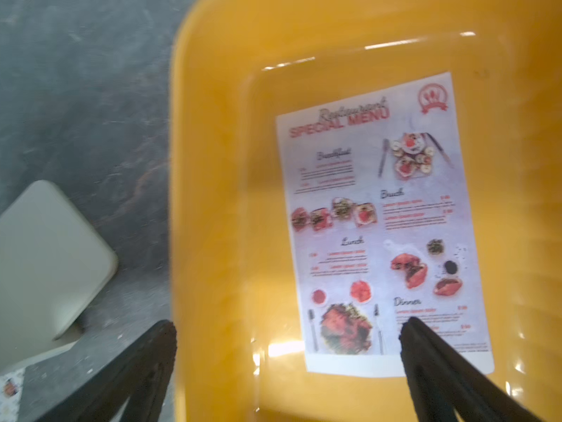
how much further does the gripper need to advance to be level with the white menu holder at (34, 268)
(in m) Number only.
0.149
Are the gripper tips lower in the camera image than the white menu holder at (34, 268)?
yes
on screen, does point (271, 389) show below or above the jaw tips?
below
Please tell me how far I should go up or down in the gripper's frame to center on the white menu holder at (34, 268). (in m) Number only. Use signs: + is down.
0.097
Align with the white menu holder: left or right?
left
